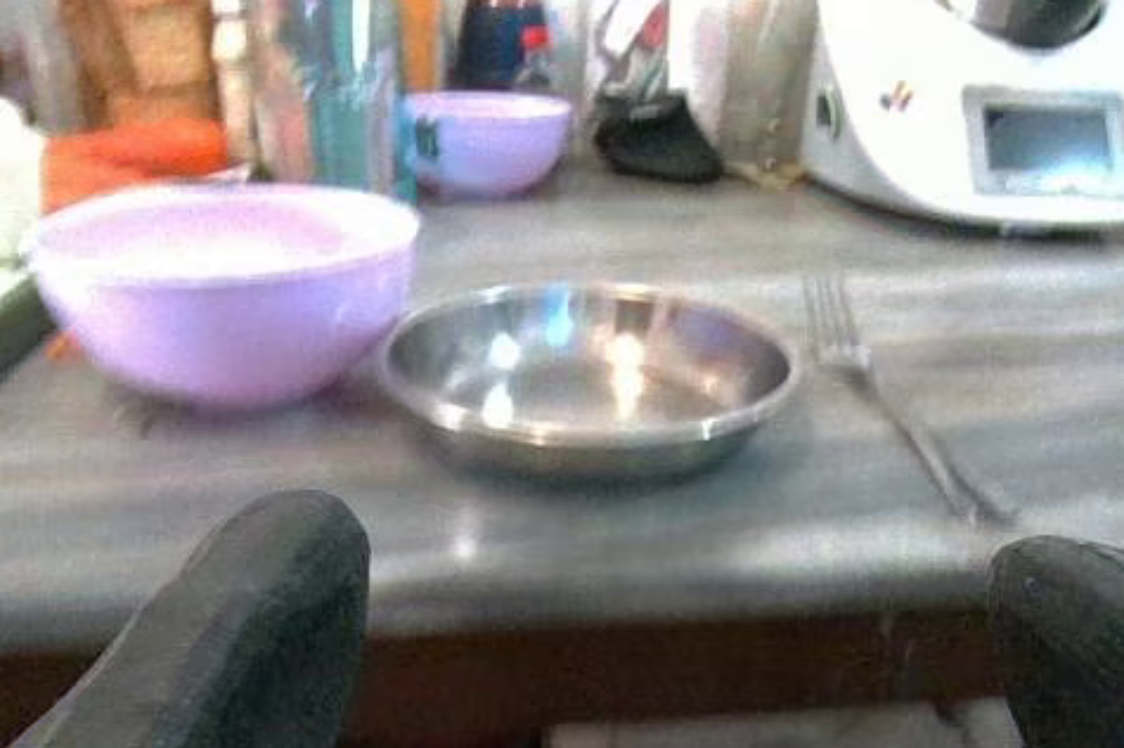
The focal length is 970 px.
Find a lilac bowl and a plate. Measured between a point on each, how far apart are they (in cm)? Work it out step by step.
Lilac bowl: at (221, 285), depth ≈ 31.4 cm
Plate: at (585, 375), depth ≈ 40.4 cm
Gap across the image ≈ 11.8 cm
Depth gap = 40.4 - 31.4 = 9.0 cm
Total distance = √(gap across the image² + depth gap²) = √(11.8² + 9.0²) = 14.8 cm
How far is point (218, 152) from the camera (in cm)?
73.4
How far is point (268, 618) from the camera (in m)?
0.075
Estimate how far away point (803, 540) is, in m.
0.307
